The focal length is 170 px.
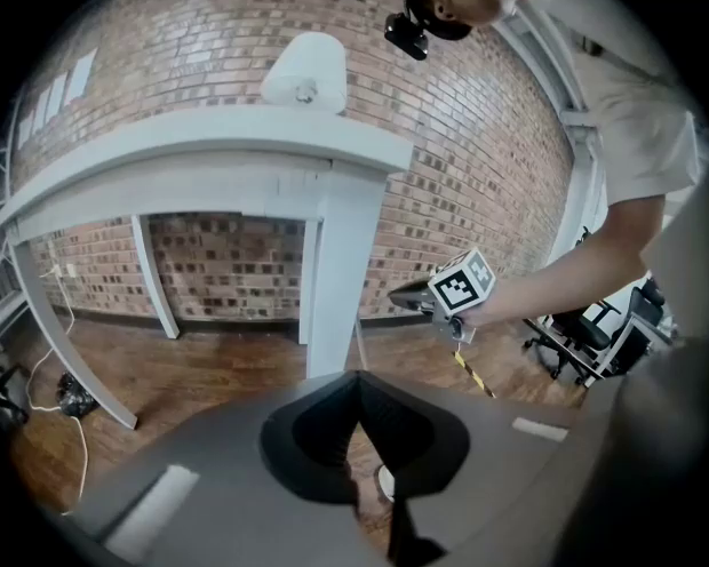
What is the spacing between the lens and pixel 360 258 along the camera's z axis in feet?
0.547

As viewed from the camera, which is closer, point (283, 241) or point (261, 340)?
point (283, 241)

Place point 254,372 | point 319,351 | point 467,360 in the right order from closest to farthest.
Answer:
point 319,351 < point 254,372 < point 467,360

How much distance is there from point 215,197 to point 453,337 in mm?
383

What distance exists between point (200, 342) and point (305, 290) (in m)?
0.644

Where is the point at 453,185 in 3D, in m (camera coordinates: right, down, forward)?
(0.528, -0.526, 0.781)

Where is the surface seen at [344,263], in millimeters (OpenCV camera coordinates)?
(-9, -19, 165)

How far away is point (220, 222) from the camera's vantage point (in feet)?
1.866

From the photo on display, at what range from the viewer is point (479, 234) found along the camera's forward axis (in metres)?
0.999

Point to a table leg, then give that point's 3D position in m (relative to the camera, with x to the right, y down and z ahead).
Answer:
[333, 280], at (-0.021, -0.003, 0.172)

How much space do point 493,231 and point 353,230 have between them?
1.375m

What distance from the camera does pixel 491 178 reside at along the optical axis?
0.821 m

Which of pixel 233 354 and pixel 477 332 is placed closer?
pixel 233 354

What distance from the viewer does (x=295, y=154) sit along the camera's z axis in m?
0.110

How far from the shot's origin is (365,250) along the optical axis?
0.535 feet

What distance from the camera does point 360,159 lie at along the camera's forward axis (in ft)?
0.361

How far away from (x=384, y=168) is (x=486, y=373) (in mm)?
1238

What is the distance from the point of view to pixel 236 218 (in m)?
0.585
